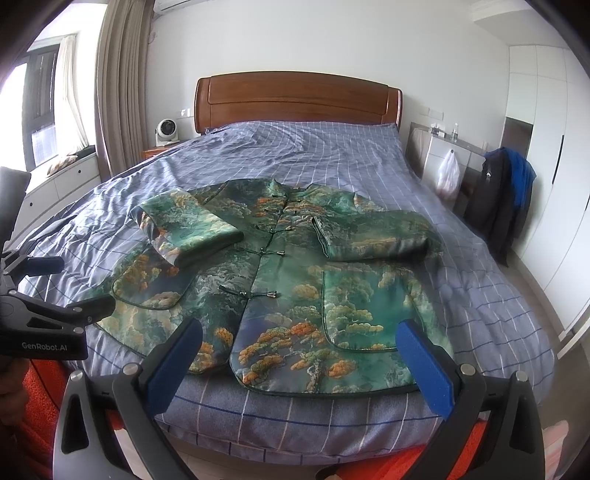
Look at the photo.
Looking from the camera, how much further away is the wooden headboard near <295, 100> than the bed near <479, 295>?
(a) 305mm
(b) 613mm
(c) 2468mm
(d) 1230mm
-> d
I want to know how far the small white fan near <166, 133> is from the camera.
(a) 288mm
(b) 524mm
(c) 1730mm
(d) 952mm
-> c
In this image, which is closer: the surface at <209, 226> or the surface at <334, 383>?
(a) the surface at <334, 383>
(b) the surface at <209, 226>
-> a
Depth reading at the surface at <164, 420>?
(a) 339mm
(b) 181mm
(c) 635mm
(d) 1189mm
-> b
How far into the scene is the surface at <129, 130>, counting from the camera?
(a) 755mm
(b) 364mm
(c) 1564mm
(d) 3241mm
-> c
